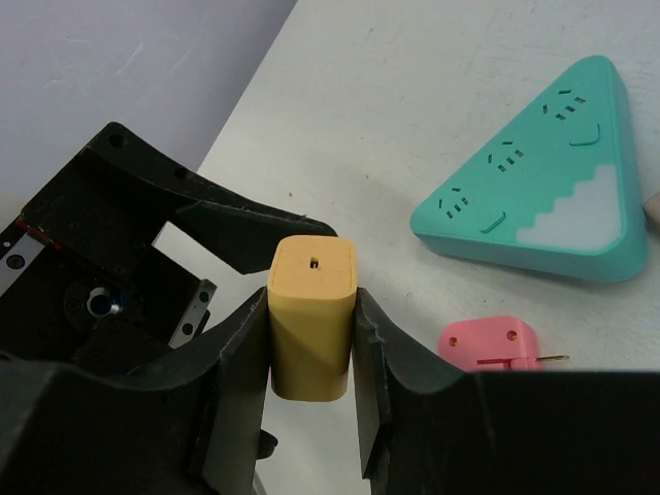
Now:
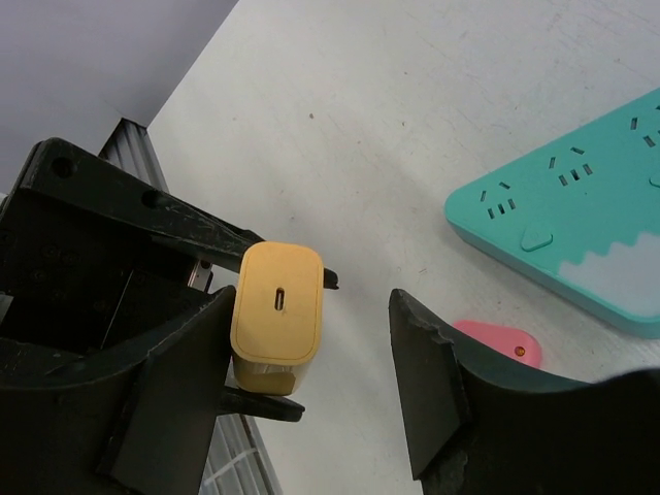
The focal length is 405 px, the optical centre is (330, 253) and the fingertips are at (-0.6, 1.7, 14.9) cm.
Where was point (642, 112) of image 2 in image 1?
[550, 100]
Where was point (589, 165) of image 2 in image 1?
[519, 150]
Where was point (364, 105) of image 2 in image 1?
[332, 173]
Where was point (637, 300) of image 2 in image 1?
[590, 237]
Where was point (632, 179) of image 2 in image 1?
[556, 147]
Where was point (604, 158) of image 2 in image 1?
[530, 140]
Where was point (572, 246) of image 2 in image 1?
[523, 215]
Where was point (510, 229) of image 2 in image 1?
[468, 220]
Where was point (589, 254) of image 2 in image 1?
[538, 215]
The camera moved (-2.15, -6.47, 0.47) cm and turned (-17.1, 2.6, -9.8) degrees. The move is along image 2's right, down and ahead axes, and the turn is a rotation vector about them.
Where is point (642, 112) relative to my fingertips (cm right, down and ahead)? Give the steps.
In image 1: (550, 100)
Lens distortion: small
Without the rotation = (550, 100) rotated by (17.1, -2.6, 9.8) degrees = (596, -6)
Shift in y = -6 - 112 = -118 px
Pixels from centre = -6 - 253 = -259 px
Depth = (focal length * move down - pixels from centre * move ahead) / shift = (405 * (-6.47) - (-259) * 0.47) / (-118) = (-2620.35 - (-121.73)) / (-118) = -2498.62 / (-118) = 21.2 cm
Right of the camera ≈ 16.6 cm
Down from the camera ≈ -7.5 cm
From the fingertips = (right, down, depth) - fingertips = (16.6, -7.5, 21.2) - (-0.6, 1.7, 14.9) = (17.2, -9.2, 6.3) cm
Would the fingertips close on that exact spot? no
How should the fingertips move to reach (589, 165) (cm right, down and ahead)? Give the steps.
In image 1: (519, 150)
Lens distortion: small
Without the rotation = (519, 150) rotated by (17.1, -2.6, 9.8) degrees = (545, 49)
Shift in y = 49 - 165 = -116 px
Pixels from centre = 49 - 253 = -204 px
Depth = (focal length * move down - pixels from centre * move ahead) / shift = (405 * (-6.47) - (-204) * 0.47) / (-116) = (-2620.35 - (-95.88)) / (-116) = -2524.47 / (-116) = 21.8 cm
Right of the camera ≈ 14.2 cm
Down from the camera ≈ -4.8 cm
From the fingertips = (right, down, depth) - fingertips = (14.2, -4.8, 21.8) - (-0.6, 1.7, 14.9) = (14.8, -6.5, 6.9) cm
Would the fingertips close on that exact spot? no
